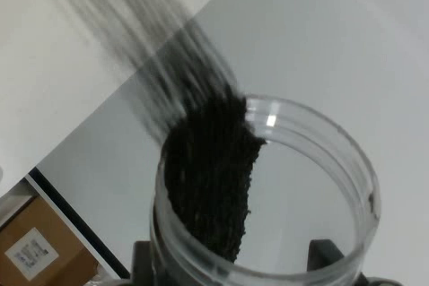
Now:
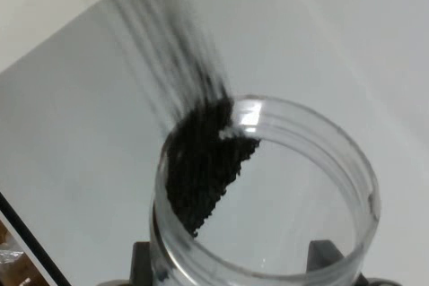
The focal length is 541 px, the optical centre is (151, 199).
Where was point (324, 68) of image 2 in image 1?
[401, 74]
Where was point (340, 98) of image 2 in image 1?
[422, 101]
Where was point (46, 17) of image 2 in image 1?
[121, 65]
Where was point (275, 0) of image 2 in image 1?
[342, 13]
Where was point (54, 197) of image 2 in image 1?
[140, 228]
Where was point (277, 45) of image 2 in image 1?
[349, 56]
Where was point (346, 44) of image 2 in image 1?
[422, 47]
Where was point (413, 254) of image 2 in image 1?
out of view
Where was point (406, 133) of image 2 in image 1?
out of view
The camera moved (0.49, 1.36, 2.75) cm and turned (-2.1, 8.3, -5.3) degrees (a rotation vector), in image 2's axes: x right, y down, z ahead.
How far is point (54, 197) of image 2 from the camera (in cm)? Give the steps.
In image 1: (140, 228)
Lens distortion: small
Corrected for the turn = (140, 228) rotated by (2.1, -8.3, 5.3) degrees = (59, 204)
Shift in y = 204 − 197 = 7 px, too small to triangulate
Estimated depth ≈ 113.2 cm
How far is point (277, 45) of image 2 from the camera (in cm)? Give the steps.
In image 1: (349, 56)
Lens distortion: small
Corrected for the turn = (349, 56) rotated by (2.1, -8.3, 5.3) degrees = (278, 56)
Shift in y = 56 − 45 = 11 px
Pixels from centre = 56 − 199 = -143 px
Depth = (focal length × move down − pixels from centre × move ahead) / shift = (541 × 1.36 − (-143) × 2.75) / 11 = (735.76 − (-393.25)) / 11 = 1129.01 / 11 = 102.6 cm
